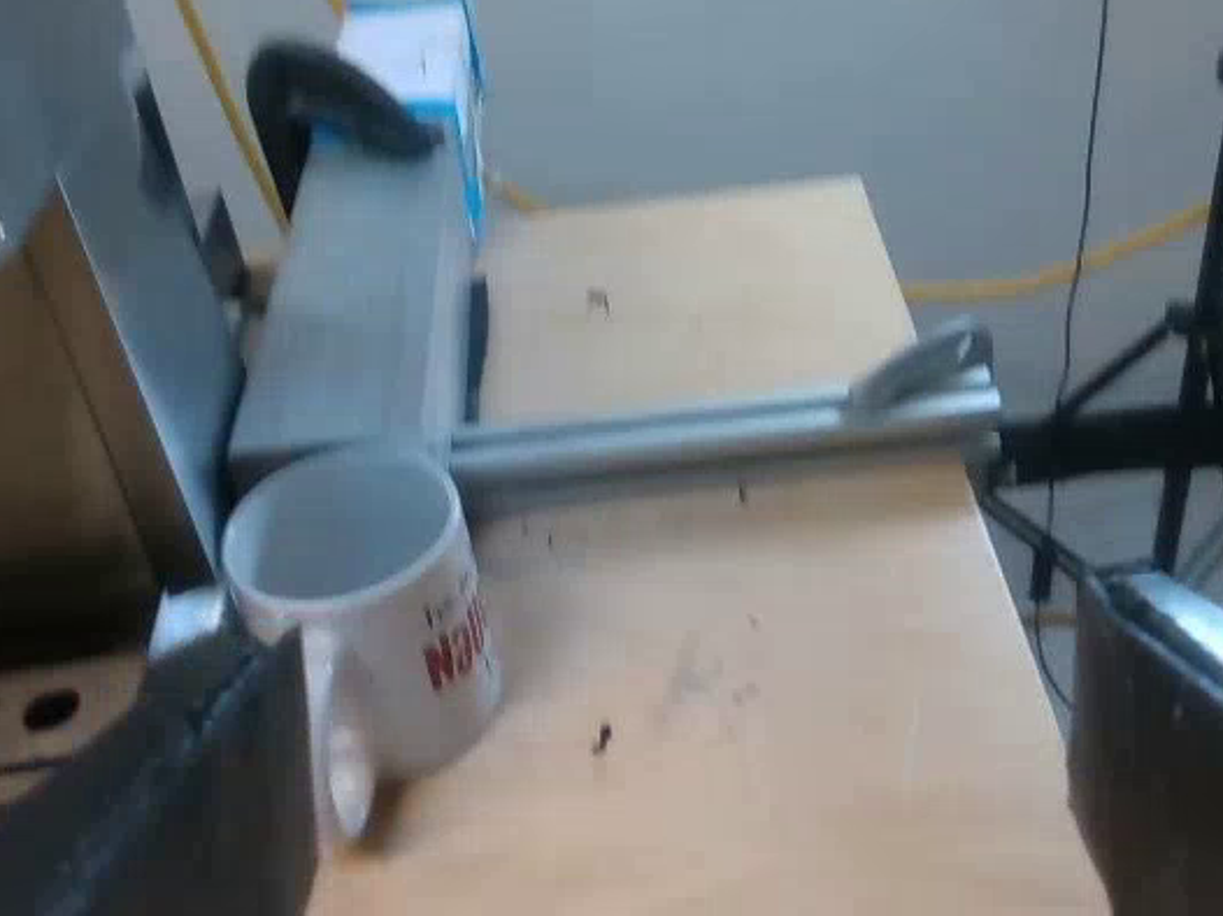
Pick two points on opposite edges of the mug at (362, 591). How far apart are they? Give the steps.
Real size ≈ 11.9 cm
Edges: (314, 457), (426, 770)
Apparent size = √((426 − 314)² + (770 − 457)²) = 332 px
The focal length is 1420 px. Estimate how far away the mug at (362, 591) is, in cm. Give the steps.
Distance from the camera = focal length × real size ÷ apparent size = 1420 × 11.9 ÷ 332 = 50.9 cm
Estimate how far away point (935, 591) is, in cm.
55.8
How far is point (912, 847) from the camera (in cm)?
46.6
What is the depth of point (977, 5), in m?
1.45
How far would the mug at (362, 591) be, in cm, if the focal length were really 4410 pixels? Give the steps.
Distance from the camera = focal length × real size ÷ apparent size = 4410 × 11.9 ÷ 332 = 158.1 cm
